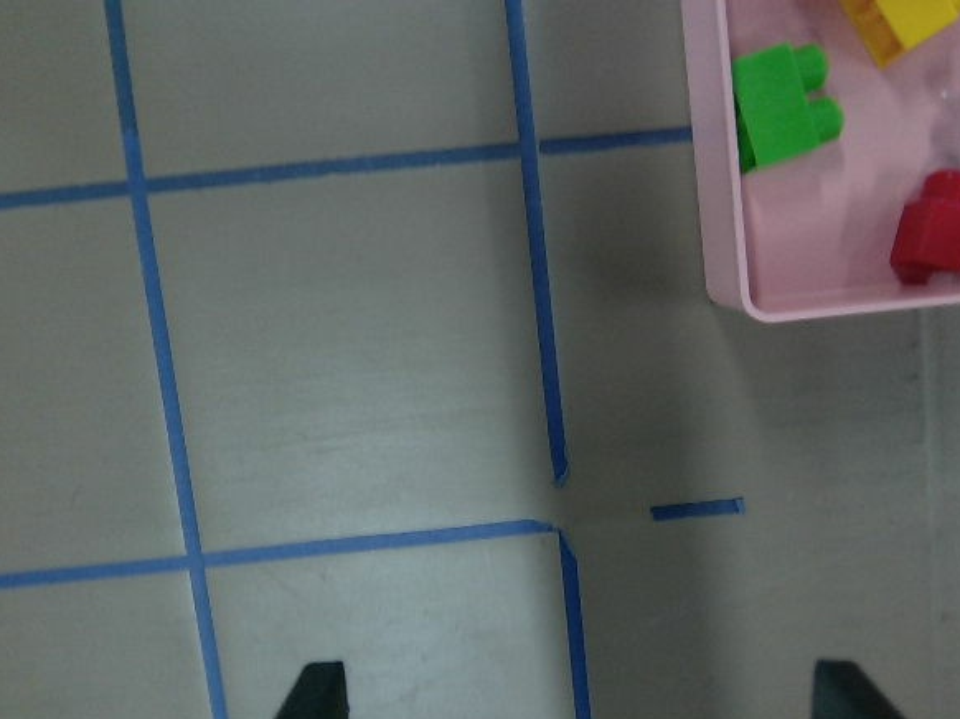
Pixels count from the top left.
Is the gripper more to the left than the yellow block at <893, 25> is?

yes

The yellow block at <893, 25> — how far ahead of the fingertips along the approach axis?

Roughly 30.0 centimetres.

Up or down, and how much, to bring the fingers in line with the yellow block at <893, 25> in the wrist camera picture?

About 23.6 centimetres up.

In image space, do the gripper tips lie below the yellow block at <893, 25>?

Yes.

